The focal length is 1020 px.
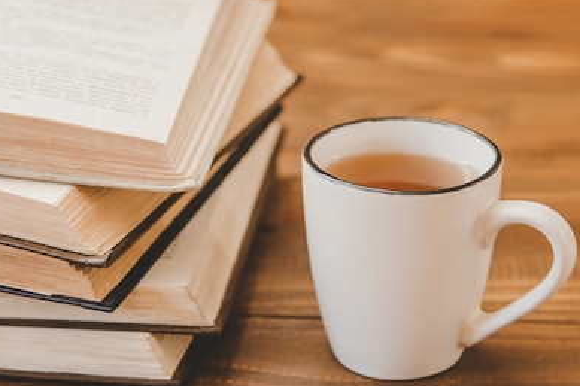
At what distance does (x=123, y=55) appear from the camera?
23.7 inches

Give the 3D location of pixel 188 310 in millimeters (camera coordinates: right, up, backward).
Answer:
(-55, -64, -550)

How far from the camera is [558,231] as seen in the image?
1.72ft

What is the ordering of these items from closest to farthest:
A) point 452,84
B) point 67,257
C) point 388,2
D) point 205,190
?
point 67,257, point 205,190, point 452,84, point 388,2

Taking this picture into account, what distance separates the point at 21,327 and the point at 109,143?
0.40ft

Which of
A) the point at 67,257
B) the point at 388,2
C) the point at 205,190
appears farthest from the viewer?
the point at 388,2

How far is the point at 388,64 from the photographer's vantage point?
1.06 meters

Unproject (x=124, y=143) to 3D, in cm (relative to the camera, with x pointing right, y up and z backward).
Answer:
(-9, 3, -53)

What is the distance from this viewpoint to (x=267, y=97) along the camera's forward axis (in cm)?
74

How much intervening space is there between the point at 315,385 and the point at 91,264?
5.8 inches

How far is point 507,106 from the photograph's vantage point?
957 mm

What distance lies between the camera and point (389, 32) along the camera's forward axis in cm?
115

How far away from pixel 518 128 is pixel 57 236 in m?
0.51

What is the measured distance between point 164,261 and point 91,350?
0.06m

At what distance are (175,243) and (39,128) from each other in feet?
0.35

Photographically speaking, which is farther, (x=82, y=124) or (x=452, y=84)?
(x=452, y=84)

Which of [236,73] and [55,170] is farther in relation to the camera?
[236,73]

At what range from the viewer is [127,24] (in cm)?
64

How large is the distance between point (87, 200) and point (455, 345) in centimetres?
22

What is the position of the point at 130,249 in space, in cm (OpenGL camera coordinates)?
(-9, -3, -56)

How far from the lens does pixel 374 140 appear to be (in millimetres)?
596

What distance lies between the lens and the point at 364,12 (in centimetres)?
122

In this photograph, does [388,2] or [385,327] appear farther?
[388,2]
